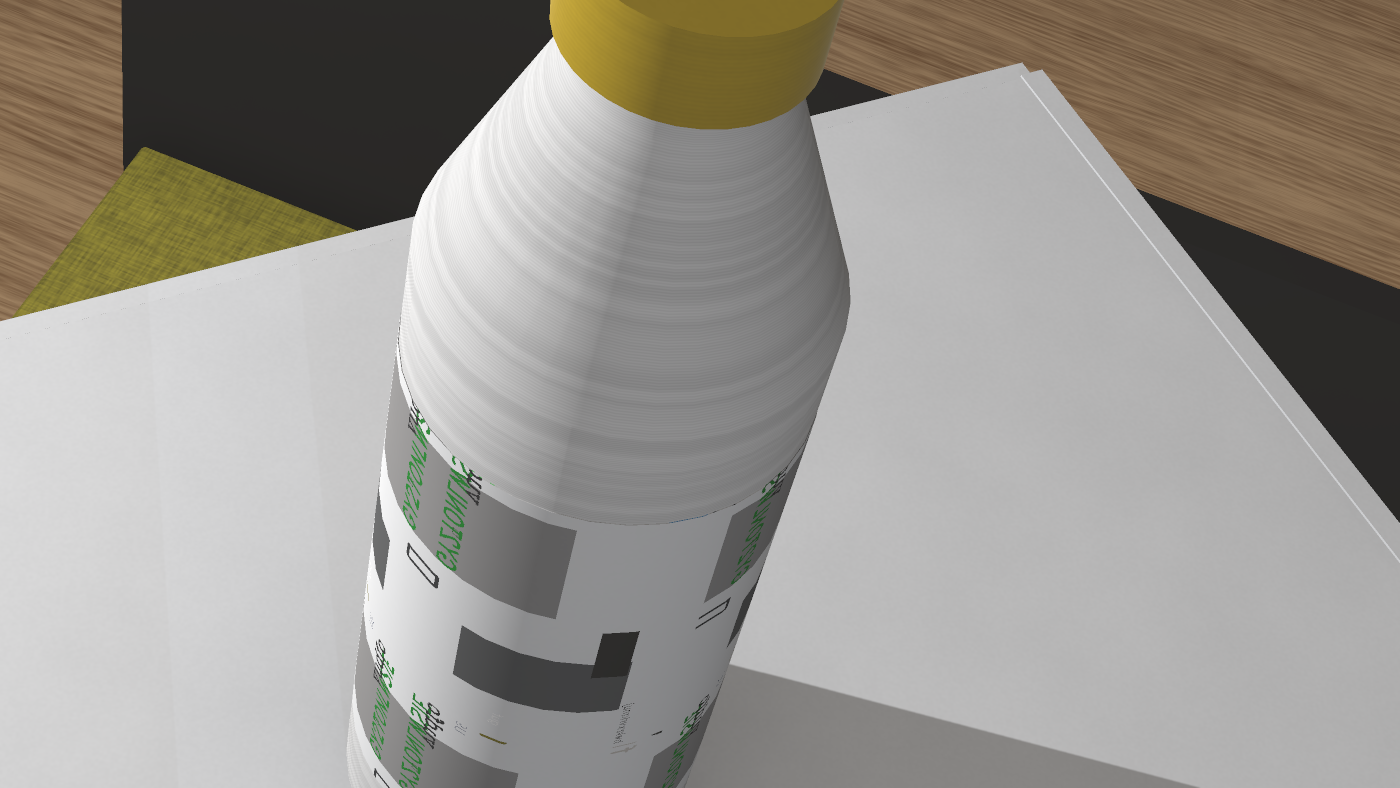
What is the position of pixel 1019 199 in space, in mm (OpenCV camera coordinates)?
(63, -38, 469)

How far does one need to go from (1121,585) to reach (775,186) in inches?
7.02

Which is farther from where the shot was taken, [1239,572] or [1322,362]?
[1322,362]

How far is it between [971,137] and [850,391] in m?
0.075

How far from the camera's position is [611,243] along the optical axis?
0.255 m

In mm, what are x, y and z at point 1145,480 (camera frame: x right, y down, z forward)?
(80, 16, 430)

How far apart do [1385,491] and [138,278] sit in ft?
1.876

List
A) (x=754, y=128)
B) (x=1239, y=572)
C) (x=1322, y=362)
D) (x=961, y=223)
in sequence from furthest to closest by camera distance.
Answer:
(x=1322, y=362) → (x=961, y=223) → (x=1239, y=572) → (x=754, y=128)

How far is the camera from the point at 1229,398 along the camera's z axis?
446mm

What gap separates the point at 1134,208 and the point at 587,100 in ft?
0.797

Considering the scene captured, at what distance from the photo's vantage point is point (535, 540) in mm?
283

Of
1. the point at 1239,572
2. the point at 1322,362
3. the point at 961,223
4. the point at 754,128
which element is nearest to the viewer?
the point at 754,128

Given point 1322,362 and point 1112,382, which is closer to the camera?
point 1112,382

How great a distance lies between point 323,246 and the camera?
0.429 m

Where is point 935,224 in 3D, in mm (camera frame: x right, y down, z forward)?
(46, -33, 461)

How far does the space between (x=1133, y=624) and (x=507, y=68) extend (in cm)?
67.2

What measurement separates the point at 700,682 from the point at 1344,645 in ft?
0.478

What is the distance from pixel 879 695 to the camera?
0.390 m

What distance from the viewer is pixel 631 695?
0.311m

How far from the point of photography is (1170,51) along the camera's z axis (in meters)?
2.627

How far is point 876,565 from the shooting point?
1.335ft

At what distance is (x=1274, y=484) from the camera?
43.5 cm
